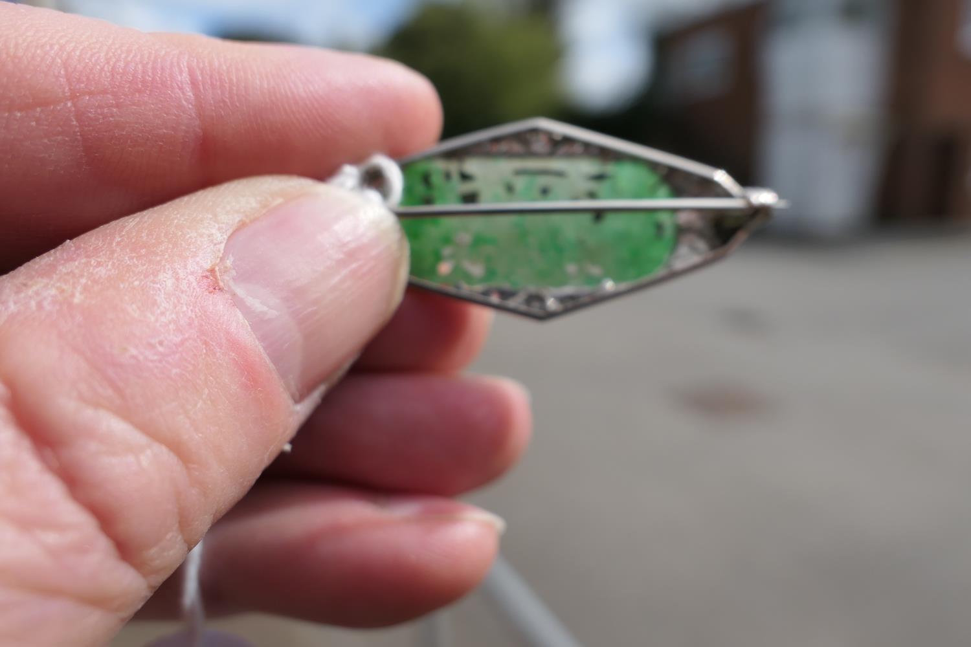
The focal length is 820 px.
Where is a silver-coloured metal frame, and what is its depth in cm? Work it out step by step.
Position in the image: (714, 176)
Endpoints: (397, 208), (784, 205)
Size in pixels = sqrt((784 - 397)**2 + (208 - 205)**2) = 387 px
Real size ~ 3.1 cm
Depth = focal length * real size / size in pixels = 820 * 3.1 / 387 = 6.6 cm
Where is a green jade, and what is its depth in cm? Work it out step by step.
Position in the image: (537, 234)
Endpoints: (403, 220), (677, 228)
Size in pixels = sqrt((677 - 403)**2 + (228 - 220)**2) = 274 px
Real size ~ 2.2 cm
Depth = focal length * real size / size in pixels = 820 * 2.2 / 274 = 6.6 cm
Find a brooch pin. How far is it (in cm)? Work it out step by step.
Position in the image: (557, 215)
Endpoints: (335, 180), (766, 219)
Size in pixels = sqrt((766 - 335)**2 + (219 - 180)**2) = 433 px
Real size ~ 3.5 cm
Depth = focal length * real size / size in pixels = 820 * 3.5 / 433 = 6.6 cm
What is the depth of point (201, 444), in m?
0.048
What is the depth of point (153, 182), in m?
0.063
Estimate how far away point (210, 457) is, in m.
0.049
